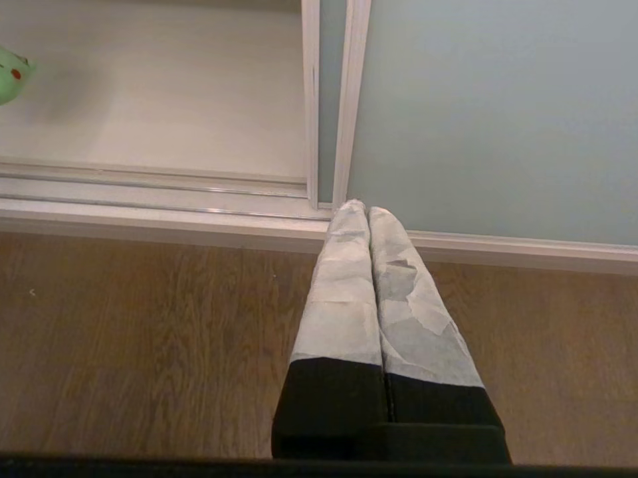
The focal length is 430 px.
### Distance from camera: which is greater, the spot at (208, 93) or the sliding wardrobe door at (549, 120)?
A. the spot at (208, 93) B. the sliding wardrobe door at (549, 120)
A

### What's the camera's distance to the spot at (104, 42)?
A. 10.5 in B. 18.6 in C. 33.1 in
C

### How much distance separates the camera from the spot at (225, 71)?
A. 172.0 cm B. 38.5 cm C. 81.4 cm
C

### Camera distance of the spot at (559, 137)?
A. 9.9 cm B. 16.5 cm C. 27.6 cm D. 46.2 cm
D

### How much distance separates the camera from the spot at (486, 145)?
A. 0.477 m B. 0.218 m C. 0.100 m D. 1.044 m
A

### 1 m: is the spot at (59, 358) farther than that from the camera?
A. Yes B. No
B

